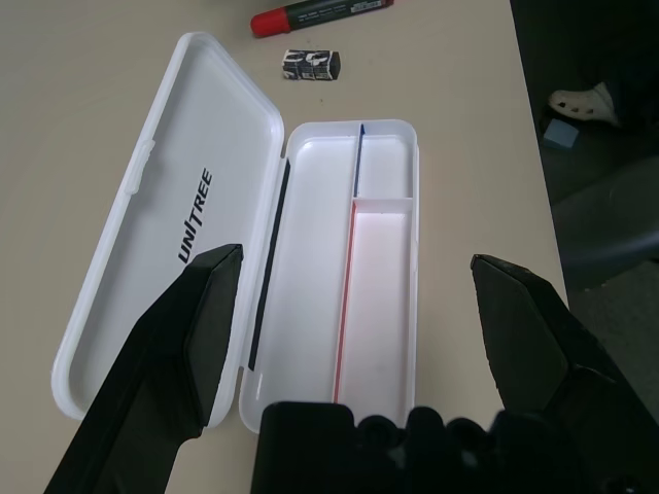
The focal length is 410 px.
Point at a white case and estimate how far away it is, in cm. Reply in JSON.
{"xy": [337, 340], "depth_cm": 21.7}
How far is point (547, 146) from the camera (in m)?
1.142
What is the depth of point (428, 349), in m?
0.210
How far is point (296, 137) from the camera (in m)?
0.283
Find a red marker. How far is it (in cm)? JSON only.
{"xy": [273, 20], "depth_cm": 34.3}
